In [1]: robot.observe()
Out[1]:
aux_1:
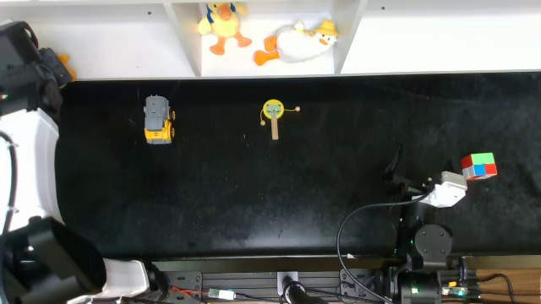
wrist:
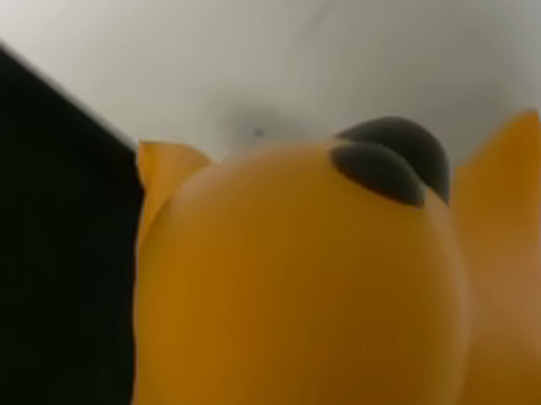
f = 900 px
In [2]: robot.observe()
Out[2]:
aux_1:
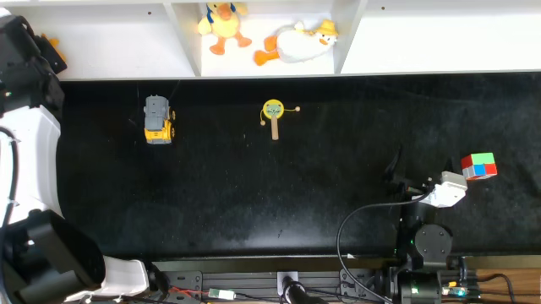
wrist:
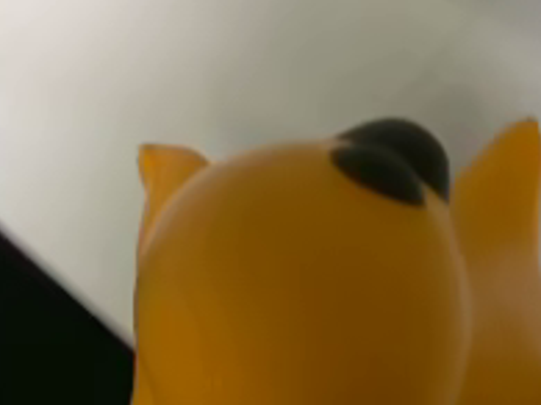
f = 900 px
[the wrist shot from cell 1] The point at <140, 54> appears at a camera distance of 23 centimeters.
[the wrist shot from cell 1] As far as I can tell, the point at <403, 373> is 8 centimeters from the camera.
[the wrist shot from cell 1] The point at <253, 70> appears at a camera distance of 23 centimeters.
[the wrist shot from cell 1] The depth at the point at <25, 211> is 32 centimeters.
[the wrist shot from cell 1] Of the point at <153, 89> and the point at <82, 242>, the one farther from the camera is the point at <82, 242>.
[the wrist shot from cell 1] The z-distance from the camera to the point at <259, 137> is 22 centimeters.
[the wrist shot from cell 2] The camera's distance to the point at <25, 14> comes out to 29 centimeters.
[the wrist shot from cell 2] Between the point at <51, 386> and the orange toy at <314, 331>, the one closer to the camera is the orange toy at <314, 331>.
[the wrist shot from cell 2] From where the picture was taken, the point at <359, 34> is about 27 centimeters away.
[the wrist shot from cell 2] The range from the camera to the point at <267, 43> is 27 centimeters.
